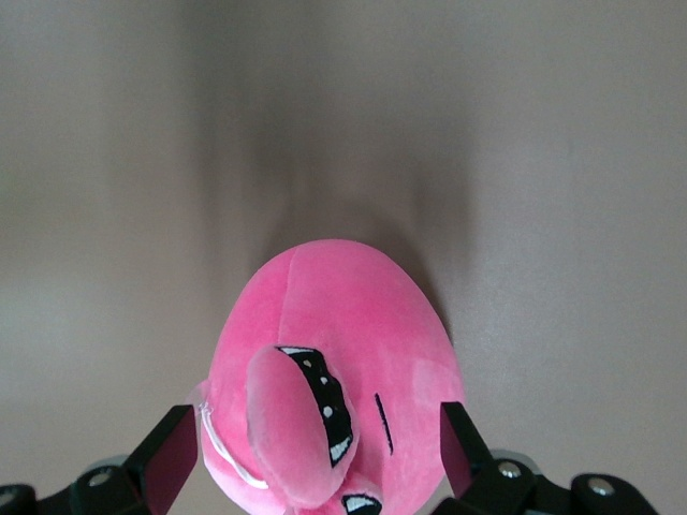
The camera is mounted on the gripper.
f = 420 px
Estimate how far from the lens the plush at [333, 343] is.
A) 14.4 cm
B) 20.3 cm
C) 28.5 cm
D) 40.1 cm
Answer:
B
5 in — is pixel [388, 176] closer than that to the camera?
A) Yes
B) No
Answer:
B
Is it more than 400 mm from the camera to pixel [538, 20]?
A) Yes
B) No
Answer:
B
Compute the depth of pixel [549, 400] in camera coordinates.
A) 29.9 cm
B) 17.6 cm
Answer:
A
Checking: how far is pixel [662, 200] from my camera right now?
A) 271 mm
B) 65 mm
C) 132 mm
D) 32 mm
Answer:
A
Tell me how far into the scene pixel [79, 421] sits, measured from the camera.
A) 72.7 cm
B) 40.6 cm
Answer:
B
